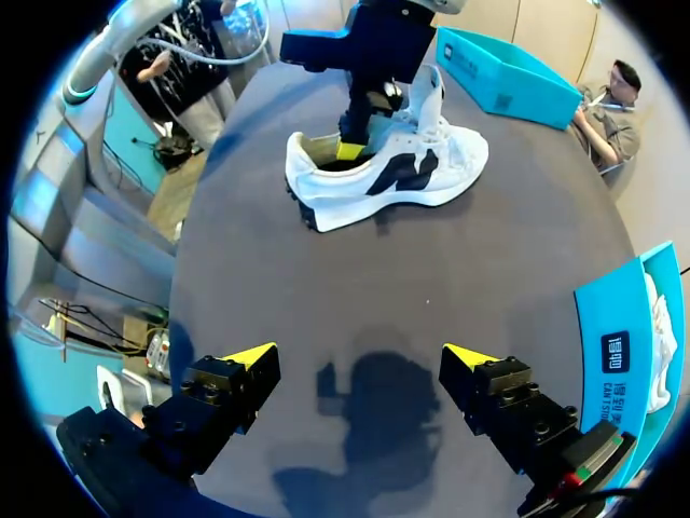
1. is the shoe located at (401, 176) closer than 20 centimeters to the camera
no
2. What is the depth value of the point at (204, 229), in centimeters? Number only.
32.2
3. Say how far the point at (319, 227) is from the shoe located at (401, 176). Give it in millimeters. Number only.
120
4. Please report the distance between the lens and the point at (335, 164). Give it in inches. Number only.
10.2
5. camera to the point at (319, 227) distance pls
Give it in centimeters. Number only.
28.5
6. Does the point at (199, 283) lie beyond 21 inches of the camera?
no
